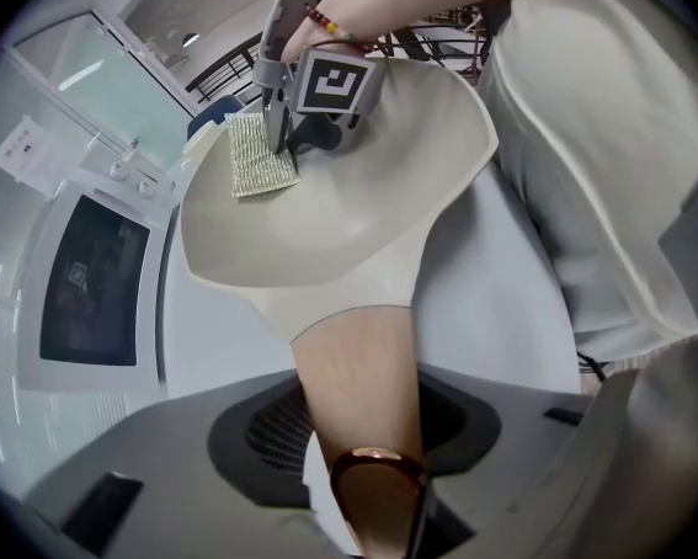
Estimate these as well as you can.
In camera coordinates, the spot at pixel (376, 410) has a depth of 3.2 inches.
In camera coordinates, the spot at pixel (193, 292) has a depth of 9.8 inches.
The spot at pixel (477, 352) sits 5.3 inches from the camera.
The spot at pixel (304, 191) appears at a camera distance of 8.7 inches.
